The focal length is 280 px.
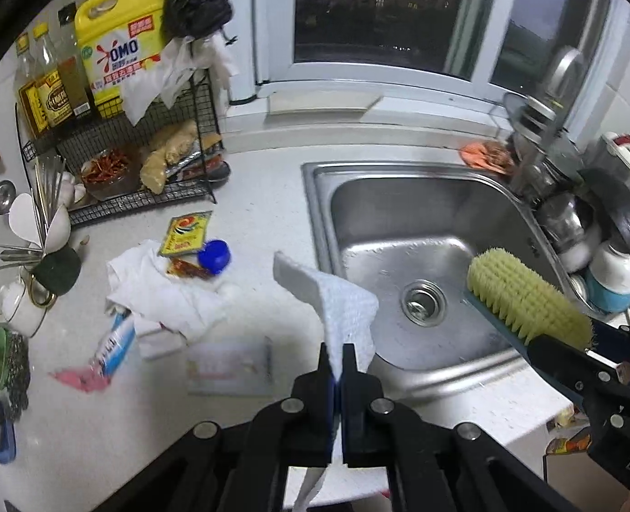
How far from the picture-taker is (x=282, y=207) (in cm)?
40.4

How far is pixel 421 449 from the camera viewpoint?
54 mm

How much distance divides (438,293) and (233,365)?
445 mm

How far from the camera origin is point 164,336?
0.874 ft

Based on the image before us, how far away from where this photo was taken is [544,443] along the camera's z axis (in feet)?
2.284

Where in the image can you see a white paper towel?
(347,311)

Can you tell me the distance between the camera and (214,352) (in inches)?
10.83

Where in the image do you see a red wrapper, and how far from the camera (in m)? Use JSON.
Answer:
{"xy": [184, 268], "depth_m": 0.325}

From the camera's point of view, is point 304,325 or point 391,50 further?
point 391,50

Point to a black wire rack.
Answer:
(148, 153)

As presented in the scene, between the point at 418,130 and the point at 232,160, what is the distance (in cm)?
36.6

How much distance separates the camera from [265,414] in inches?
2.86

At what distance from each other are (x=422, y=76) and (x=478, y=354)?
1.981 ft

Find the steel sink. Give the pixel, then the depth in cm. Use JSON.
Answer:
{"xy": [427, 240], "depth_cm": 60.1}

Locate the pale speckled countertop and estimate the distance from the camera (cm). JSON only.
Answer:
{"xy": [258, 190], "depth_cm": 42.8}

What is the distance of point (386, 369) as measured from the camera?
10.62 inches

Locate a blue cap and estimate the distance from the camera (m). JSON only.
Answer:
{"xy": [215, 255], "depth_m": 0.327}

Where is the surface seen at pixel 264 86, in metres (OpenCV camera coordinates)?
(-0.104, -0.333, 0.467)

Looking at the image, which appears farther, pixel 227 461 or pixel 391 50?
pixel 391 50

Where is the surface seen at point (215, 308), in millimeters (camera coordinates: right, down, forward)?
(-115, 58, 302)

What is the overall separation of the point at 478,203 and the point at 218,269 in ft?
1.681

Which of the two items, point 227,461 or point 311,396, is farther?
point 311,396

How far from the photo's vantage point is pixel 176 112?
38.7cm
